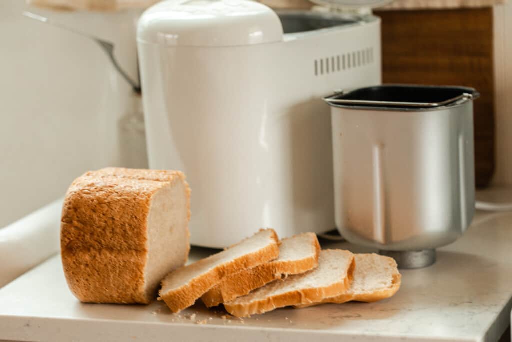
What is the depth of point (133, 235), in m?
1.441
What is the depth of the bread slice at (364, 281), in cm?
143.4
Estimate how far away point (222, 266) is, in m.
1.419
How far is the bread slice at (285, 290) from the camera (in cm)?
140.6
